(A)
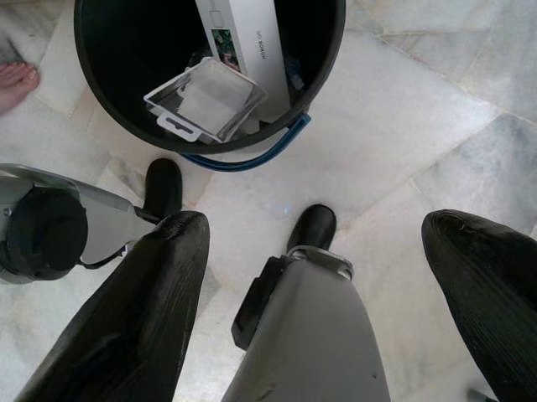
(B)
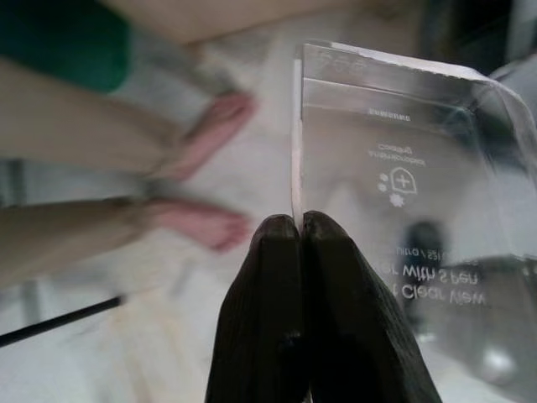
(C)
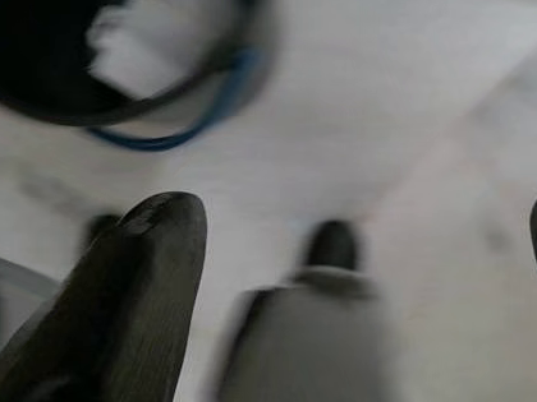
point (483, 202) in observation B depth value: 13.6 centimetres.
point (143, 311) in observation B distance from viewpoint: 79.8 centimetres.
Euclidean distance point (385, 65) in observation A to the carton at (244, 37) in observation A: 27.5 centimetres.
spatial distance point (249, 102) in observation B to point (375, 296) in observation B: 64.7 centimetres.
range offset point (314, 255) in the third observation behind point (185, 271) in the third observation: 51.4 centimetres.
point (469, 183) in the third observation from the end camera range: 58.1 centimetres.
